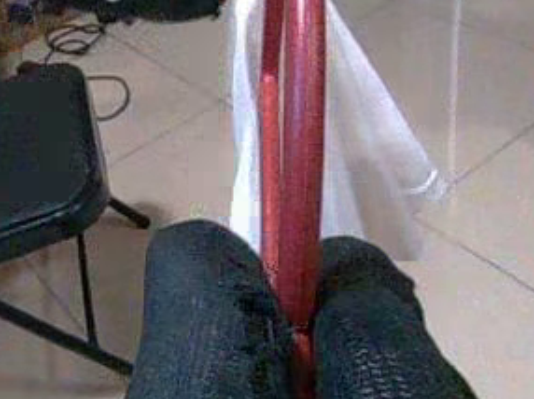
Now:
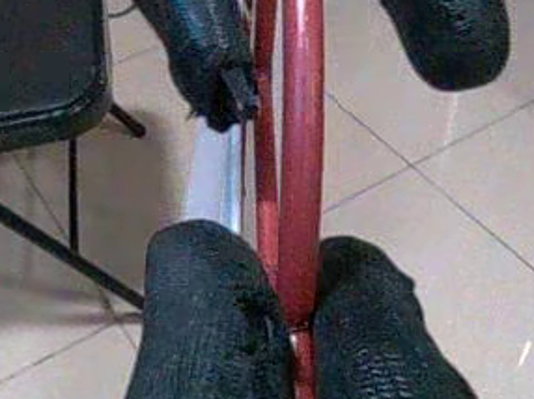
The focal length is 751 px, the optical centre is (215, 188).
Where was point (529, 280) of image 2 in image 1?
out of view
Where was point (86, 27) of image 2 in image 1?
[78, 130]
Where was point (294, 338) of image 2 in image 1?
on the gripper
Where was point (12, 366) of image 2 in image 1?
out of view
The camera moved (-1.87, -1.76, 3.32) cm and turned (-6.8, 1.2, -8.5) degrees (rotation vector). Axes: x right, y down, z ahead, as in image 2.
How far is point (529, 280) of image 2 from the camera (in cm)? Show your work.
Same point in image 1: out of view, so can't triangulate
Depth ≈ 102.9 cm
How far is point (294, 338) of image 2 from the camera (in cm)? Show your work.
Same point in image 1: it moves with the camera, so can't triangulate
Depth ≈ 8.1 cm
